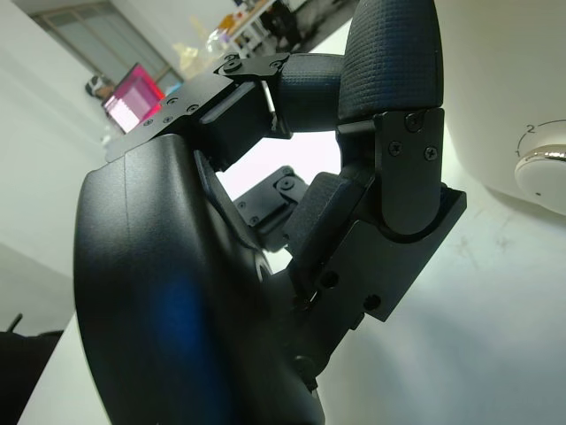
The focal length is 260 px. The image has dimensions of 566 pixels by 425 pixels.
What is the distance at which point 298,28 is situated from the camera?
278.3cm

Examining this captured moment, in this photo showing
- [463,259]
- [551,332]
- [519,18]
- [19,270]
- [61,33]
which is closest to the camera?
[519,18]

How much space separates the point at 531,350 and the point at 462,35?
4.54 inches

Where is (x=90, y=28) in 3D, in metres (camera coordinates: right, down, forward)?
(-1.942, -1.847, 2.700)

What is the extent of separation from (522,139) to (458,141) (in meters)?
0.030

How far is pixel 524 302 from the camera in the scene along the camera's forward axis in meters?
0.106

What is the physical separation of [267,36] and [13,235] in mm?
2703

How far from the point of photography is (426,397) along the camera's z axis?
0.110 meters

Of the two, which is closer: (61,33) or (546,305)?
(546,305)

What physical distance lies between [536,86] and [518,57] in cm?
1.1

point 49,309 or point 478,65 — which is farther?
point 49,309

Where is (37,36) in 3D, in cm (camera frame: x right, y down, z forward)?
(-193.7, -136.9, 205.7)

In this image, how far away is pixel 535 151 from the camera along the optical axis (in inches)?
3.28

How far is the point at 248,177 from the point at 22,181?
195.1cm

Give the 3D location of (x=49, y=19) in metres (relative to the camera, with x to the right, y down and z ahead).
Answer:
(-2.093, -1.708, 2.334)

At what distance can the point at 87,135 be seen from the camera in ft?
6.831

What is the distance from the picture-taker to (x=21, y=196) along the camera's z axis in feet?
5.064

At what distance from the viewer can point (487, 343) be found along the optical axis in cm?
10.6

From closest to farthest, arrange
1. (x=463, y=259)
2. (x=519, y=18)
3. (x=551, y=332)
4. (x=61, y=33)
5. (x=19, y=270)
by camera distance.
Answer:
1. (x=519, y=18)
2. (x=551, y=332)
3. (x=463, y=259)
4. (x=19, y=270)
5. (x=61, y=33)

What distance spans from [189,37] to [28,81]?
181.6 centimetres

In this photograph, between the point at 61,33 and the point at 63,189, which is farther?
the point at 61,33

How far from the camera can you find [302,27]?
2.778m

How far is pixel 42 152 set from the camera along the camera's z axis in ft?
5.722
